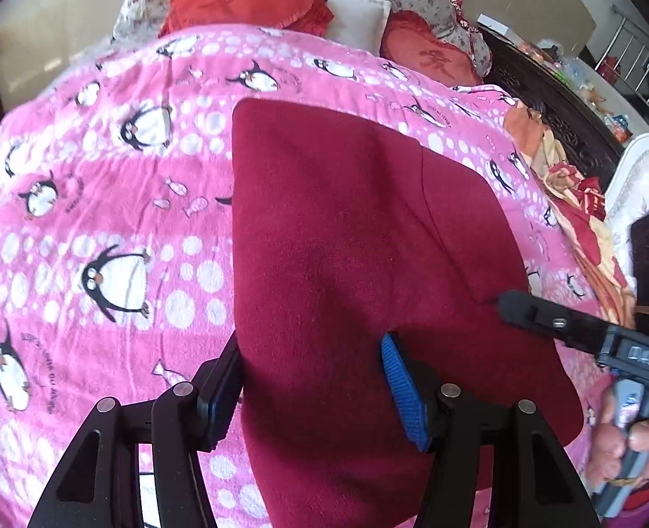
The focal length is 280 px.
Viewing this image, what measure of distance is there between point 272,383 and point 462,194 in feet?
0.531

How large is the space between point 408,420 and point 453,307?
0.073 metres

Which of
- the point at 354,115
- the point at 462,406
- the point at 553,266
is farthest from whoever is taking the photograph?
the point at 553,266

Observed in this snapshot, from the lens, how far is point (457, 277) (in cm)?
14.0

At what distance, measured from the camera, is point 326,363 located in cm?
9.9

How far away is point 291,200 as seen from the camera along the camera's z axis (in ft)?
0.406

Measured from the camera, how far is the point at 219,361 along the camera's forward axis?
0.292ft

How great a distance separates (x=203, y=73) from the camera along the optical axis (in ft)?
0.675

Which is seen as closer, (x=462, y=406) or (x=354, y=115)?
(x=462, y=406)

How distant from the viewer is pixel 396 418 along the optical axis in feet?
0.320

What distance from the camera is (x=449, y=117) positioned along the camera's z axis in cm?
29.0

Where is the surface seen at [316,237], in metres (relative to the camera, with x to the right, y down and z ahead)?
(-0.003, -0.011, 0.117)

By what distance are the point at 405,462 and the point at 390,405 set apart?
0.027 meters

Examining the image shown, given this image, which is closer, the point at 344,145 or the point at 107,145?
the point at 344,145

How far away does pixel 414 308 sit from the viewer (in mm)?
124

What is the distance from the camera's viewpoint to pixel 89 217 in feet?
0.473

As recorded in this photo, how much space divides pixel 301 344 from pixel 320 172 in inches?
3.28

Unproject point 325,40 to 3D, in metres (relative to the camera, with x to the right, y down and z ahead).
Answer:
(0.004, -0.337, 0.318)

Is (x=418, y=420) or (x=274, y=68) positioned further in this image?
(x=274, y=68)

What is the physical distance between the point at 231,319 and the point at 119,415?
9.9cm

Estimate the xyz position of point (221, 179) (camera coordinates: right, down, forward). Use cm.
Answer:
(-8.0, -6.6, 19.7)

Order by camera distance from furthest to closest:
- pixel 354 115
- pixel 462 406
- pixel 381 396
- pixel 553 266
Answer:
pixel 553 266
pixel 354 115
pixel 381 396
pixel 462 406

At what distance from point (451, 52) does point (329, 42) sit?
65.4 cm
